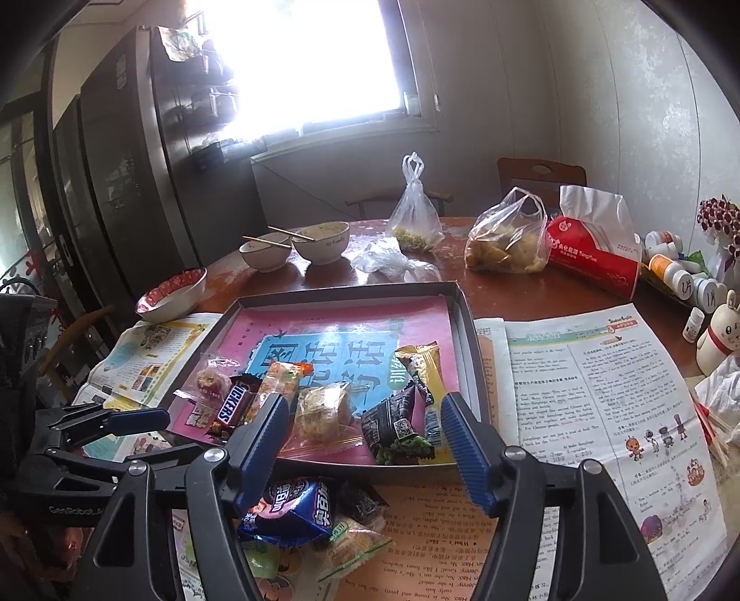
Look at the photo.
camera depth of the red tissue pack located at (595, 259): 12.7 in
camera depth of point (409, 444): 6.7 in
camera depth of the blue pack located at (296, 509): 5.5 in
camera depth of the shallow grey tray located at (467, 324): 10.7 in
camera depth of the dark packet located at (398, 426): 7.1 in
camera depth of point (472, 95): 35.0 in
